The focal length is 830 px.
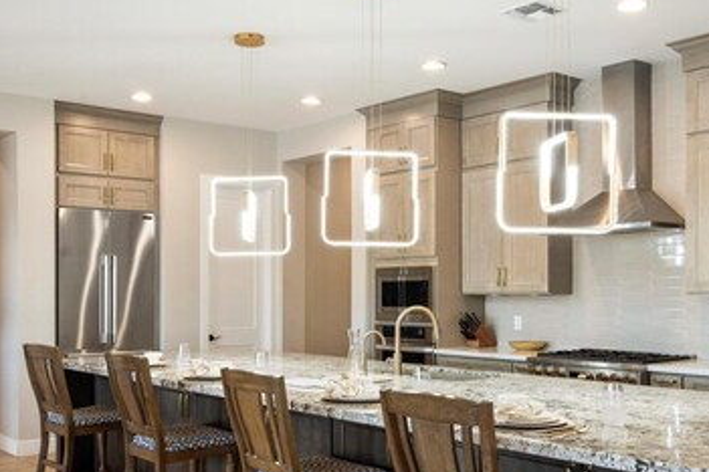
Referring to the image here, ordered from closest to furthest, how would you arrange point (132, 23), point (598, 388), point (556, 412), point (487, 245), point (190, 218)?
1. point (556, 412)
2. point (598, 388)
3. point (132, 23)
4. point (487, 245)
5. point (190, 218)

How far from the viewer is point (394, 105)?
6.64 metres

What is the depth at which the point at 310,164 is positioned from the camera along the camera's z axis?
802cm

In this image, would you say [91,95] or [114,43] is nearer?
[114,43]

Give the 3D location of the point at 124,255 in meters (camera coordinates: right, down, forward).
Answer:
(-1.91, 0.16, 6.88)

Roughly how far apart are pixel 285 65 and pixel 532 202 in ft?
6.33

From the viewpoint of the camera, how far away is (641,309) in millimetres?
5466

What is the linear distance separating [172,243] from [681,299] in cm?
418

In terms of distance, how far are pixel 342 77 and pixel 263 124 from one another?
6.01 ft

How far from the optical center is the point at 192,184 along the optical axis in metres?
7.38

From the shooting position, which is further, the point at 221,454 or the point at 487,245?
the point at 487,245

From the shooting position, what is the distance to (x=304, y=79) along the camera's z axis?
597cm

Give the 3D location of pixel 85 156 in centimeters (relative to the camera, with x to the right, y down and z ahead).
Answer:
(-216, -64, 674)

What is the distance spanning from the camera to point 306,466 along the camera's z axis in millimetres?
3195

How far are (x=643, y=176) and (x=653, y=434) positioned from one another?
10.7 ft

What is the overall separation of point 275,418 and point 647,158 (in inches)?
138

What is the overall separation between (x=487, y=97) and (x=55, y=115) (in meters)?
3.36

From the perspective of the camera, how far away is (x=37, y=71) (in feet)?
18.8

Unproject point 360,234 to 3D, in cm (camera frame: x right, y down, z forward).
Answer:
(5, 0, 722)

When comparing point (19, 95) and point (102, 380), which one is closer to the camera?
point (102, 380)

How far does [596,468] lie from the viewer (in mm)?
2475

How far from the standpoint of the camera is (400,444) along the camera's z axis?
2445 millimetres

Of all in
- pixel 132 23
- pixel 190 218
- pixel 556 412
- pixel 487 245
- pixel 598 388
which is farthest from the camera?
pixel 190 218
